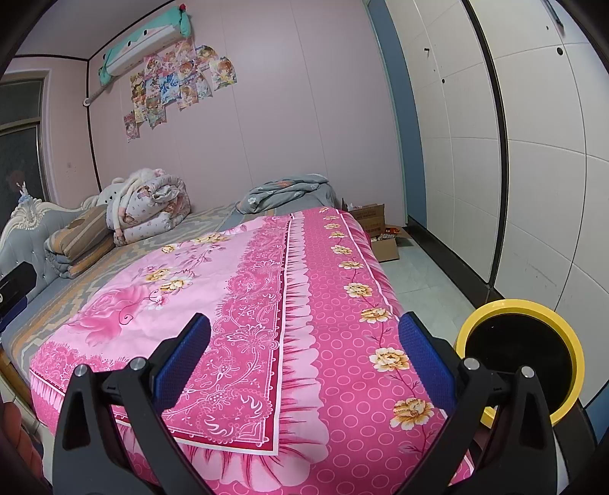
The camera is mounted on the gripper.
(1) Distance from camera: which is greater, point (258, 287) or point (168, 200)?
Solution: point (168, 200)
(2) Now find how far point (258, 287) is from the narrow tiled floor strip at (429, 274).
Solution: approximately 1.24 m
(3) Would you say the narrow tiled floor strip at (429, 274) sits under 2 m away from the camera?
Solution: yep
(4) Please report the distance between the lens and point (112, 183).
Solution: approximately 1.59 m
